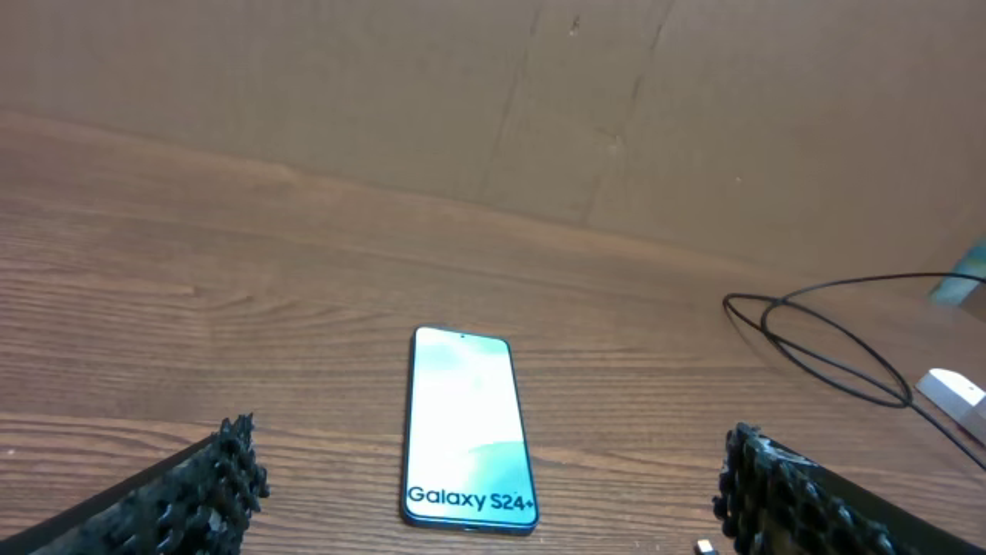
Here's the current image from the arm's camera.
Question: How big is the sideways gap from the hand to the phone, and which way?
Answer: left 1.5 cm

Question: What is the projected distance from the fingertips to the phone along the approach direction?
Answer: 14.5 cm

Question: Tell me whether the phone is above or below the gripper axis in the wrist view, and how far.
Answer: down 15.2 cm

